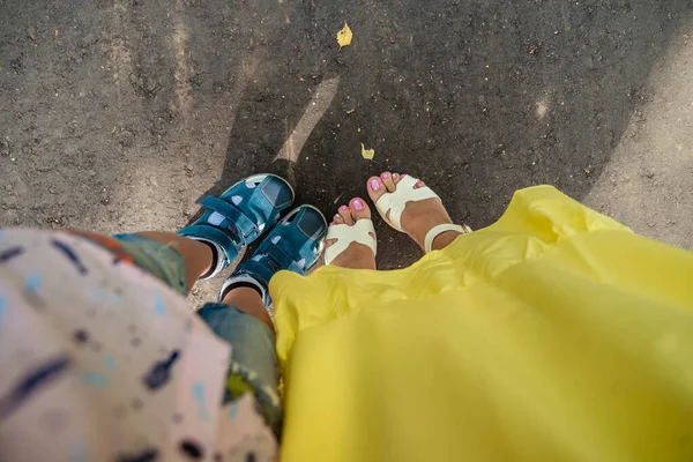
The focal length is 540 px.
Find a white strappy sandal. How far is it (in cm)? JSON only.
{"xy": [411, 196], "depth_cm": 84.8}
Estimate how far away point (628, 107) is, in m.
0.862
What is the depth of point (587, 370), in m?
0.460
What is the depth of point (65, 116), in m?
0.838
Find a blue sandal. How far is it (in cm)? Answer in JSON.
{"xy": [239, 216], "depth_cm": 84.5}
